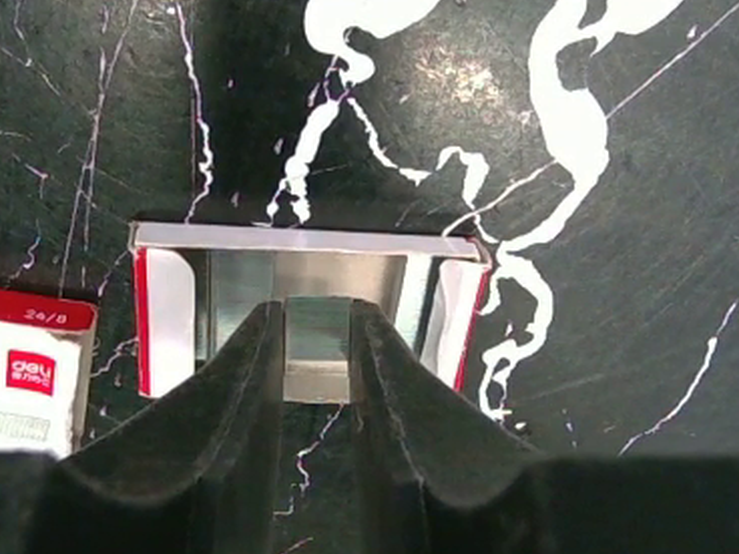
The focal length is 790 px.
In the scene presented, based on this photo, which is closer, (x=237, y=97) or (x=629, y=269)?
(x=237, y=97)

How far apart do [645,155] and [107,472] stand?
0.119 meters

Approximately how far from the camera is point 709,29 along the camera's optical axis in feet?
0.457

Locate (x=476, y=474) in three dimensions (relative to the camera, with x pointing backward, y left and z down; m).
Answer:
(-0.076, -0.010, 0.018)

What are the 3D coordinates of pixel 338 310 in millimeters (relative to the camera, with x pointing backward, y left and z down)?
(-162, 7, 7)

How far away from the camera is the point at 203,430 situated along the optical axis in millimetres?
87

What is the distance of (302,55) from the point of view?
136 millimetres

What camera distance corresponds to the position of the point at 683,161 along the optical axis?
15.5 cm

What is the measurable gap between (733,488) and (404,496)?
0.137 ft

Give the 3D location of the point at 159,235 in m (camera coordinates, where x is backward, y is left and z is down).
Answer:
(-0.149, 0.040, -0.008)

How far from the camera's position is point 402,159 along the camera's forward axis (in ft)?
0.491

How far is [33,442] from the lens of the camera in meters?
0.168

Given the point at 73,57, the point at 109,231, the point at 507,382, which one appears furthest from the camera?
the point at 507,382

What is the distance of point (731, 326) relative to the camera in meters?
0.179

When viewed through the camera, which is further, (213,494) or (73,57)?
(73,57)

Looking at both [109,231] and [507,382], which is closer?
[109,231]

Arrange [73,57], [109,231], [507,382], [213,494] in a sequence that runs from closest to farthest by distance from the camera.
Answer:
1. [213,494]
2. [73,57]
3. [109,231]
4. [507,382]

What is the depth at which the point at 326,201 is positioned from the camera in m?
0.154

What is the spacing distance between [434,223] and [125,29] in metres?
0.069

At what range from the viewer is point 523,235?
0.162 meters

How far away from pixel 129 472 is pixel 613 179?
0.375 feet

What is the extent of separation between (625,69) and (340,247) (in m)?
0.062

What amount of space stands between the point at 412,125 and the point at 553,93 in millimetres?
26
